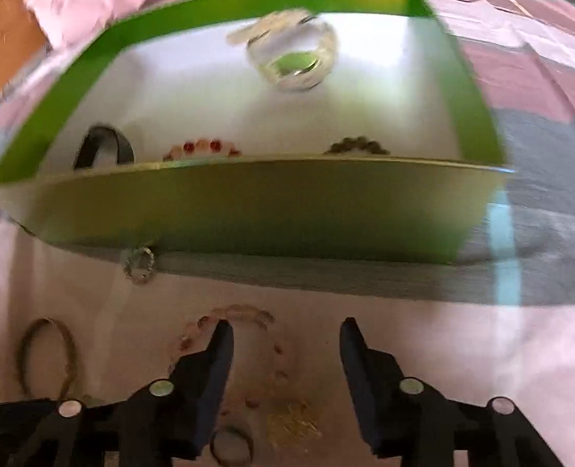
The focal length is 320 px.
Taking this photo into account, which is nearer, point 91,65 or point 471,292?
point 471,292

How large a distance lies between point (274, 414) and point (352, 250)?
8.1 centimetres

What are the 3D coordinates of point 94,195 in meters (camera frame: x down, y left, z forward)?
(-0.018, 0.086, 0.123)

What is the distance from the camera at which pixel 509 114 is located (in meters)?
0.186

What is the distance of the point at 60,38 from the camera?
1.303ft

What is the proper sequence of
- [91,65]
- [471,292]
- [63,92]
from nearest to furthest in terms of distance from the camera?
1. [471,292]
2. [63,92]
3. [91,65]

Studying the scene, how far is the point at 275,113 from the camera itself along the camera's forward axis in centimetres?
21.2

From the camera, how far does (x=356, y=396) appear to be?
3.39 inches

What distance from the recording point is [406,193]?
10.0 cm

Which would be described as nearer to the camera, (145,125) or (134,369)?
(134,369)

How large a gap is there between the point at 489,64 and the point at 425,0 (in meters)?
0.118

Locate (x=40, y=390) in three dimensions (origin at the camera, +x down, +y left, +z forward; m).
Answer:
(0.097, 0.157, 0.137)

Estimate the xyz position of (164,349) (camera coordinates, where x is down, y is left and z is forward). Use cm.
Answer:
(5.8, 6.2, 14.3)

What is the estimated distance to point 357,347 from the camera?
0.098 metres

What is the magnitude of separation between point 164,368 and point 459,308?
5.71 inches

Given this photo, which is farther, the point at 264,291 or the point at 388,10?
the point at 388,10

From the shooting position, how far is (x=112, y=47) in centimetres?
23.5

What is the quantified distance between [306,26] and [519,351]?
0.782 feet

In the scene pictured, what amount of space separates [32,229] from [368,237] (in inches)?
8.49

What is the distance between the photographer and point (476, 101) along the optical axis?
4.07 inches

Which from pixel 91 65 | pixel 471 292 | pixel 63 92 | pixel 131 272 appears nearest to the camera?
pixel 471 292

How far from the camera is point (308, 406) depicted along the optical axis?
0.121 m

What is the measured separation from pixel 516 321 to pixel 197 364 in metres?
0.144
